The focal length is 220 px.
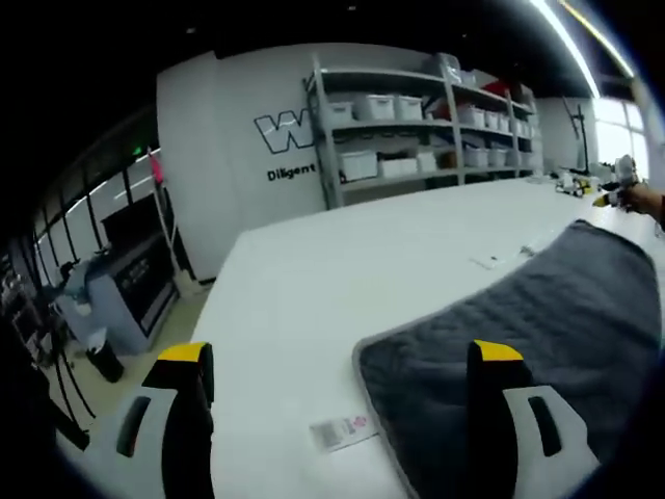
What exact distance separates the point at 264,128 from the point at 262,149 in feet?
0.791

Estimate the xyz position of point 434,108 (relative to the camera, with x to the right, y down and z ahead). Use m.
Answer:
(1.405, -1.992, 2.458)

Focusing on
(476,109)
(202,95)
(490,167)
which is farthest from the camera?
(490,167)

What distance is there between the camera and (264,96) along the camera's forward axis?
6.323 ft

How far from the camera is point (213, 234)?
2127 millimetres

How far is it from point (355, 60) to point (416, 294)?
301.6 cm

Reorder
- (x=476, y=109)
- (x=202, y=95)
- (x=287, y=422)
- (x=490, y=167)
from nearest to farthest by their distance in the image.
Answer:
(x=287, y=422), (x=202, y=95), (x=476, y=109), (x=490, y=167)

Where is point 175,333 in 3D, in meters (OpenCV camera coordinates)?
(-1.322, 0.694, 1.357)

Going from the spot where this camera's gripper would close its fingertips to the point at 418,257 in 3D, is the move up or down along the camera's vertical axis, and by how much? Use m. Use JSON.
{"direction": "up", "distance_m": 0.035}

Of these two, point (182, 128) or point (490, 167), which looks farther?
point (490, 167)

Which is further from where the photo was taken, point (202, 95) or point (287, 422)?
point (202, 95)

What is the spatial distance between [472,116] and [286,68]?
7.808 feet

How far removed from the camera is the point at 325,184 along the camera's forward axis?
236.5cm

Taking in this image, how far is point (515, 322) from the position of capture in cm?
17.2

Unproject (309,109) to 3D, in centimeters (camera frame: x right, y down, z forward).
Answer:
(-30.3, -154.7, 210.4)

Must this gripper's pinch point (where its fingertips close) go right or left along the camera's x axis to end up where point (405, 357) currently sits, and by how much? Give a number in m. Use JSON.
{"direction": "right", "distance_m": 0.067}

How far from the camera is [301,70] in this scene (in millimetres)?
1937

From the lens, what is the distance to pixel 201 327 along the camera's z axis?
27.2 centimetres

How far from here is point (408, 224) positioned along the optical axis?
53.7 centimetres

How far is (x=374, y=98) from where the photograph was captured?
5.377 ft

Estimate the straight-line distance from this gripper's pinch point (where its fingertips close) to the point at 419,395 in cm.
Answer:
9.7

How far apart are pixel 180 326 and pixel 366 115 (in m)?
2.505

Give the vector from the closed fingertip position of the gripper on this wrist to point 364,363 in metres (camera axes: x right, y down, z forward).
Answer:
(0.029, 0.056, 0.061)

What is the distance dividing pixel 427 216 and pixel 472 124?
8.749 feet

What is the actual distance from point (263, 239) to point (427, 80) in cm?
249.0

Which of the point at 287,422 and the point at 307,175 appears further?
the point at 307,175

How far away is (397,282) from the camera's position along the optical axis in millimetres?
308
